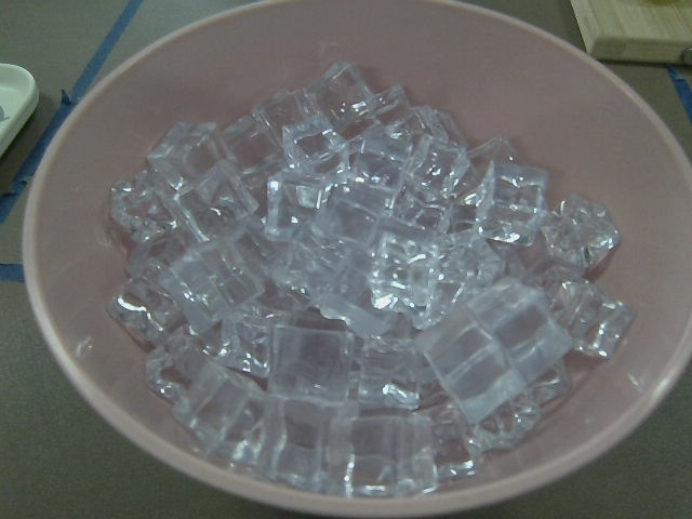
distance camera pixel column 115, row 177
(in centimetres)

19.0 centimetres

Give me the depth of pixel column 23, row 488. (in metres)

0.194 metres

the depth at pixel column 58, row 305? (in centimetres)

14.1 centimetres

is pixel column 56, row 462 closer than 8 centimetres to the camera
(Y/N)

N

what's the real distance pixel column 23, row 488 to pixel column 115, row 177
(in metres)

0.126 metres

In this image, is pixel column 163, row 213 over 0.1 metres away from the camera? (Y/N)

Y

